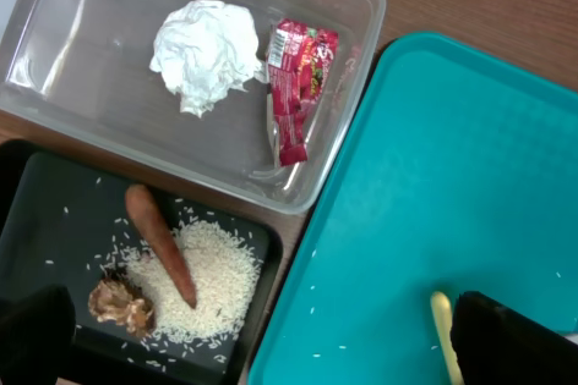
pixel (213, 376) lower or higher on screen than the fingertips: lower
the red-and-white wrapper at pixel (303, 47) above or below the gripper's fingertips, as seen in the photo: above
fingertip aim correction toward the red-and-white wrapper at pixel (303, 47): 35 mm right, 10 mm up
